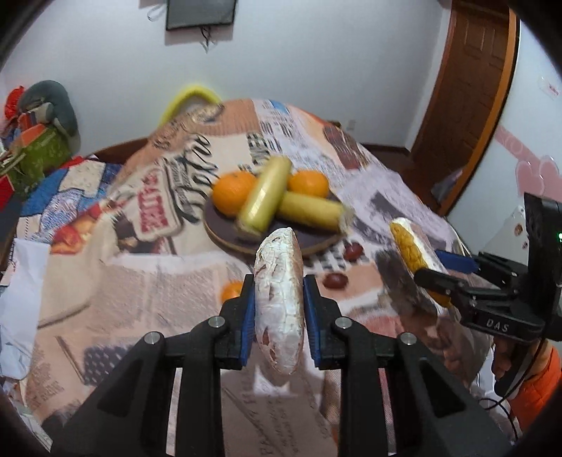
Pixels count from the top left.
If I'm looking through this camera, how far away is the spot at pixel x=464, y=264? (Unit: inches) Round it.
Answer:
7in
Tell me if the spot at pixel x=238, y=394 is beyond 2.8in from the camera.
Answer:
Yes
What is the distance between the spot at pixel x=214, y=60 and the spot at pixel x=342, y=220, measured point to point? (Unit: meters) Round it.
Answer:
1.35m
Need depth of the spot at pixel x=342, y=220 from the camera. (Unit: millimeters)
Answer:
241mm
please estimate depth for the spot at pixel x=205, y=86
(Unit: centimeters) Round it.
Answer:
110cm
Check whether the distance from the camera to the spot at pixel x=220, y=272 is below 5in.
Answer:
No
